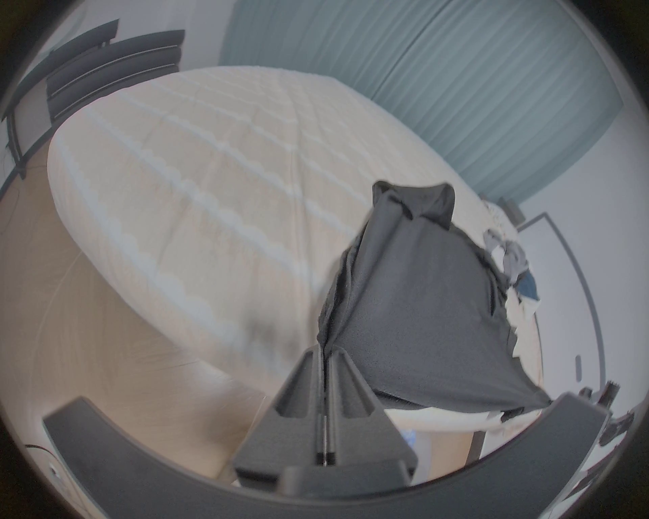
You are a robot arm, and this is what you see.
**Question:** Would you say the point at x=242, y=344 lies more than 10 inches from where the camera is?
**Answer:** Nope.

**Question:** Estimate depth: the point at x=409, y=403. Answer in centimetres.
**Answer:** Looks like 13.2 centimetres.

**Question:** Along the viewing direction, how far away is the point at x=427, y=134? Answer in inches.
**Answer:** Estimated at 44.0 inches.

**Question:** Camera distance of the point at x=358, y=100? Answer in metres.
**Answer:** I'd estimate 0.670 metres.

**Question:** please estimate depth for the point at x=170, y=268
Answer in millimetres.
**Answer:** I'd say 104 millimetres.

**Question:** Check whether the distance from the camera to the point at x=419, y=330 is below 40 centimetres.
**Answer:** Yep.

